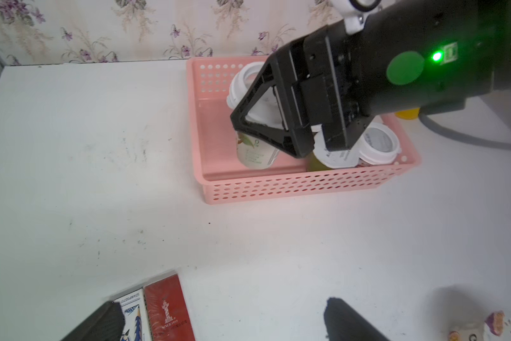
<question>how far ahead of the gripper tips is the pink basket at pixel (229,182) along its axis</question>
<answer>19.3 centimeters</answer>
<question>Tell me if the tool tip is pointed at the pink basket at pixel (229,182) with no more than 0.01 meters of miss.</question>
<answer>no</answer>
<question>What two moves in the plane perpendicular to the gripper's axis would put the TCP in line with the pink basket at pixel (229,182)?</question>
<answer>right: 0.6 centimeters, down: 3.3 centimeters</answer>
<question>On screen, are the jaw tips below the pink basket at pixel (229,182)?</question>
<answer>yes</answer>
